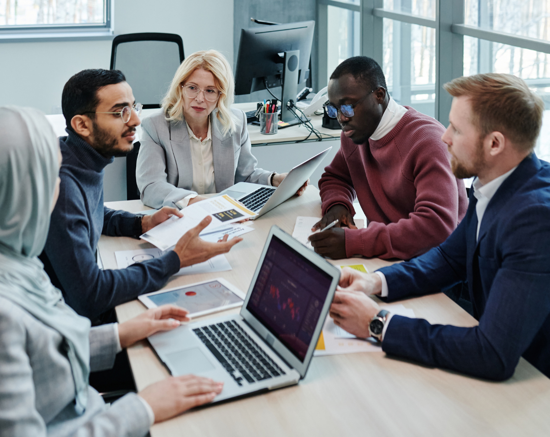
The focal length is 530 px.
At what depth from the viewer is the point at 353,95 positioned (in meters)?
1.89

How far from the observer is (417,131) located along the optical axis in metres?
1.83

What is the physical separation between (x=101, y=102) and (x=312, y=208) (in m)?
0.94

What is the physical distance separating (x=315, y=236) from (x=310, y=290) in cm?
64

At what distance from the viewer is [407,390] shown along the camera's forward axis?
3.46 ft

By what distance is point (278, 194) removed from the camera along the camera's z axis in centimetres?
199

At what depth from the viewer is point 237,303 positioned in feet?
4.47

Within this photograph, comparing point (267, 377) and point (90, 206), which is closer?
point (267, 377)

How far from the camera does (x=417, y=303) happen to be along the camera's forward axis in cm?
140

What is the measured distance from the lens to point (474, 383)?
3.52 ft

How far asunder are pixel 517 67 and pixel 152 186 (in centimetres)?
255

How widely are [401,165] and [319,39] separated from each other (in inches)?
160

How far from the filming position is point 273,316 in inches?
45.6

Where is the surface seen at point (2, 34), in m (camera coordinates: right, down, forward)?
(-2.44, -1.65, 4.74)

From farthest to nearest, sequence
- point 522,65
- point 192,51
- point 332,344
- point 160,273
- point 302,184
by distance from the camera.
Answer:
point 192,51 → point 522,65 → point 302,184 → point 160,273 → point 332,344

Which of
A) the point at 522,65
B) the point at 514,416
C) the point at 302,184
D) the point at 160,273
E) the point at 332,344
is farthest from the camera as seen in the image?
the point at 522,65

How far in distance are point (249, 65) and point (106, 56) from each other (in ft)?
8.30

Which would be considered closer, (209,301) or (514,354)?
(514,354)

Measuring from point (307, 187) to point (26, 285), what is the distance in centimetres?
161

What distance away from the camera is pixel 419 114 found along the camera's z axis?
192 cm

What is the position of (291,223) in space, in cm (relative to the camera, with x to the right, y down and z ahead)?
(6, 2, 197)

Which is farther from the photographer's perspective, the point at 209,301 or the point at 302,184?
the point at 302,184

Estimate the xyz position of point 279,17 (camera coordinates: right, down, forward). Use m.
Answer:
(0.05, -2.03, 5.34)
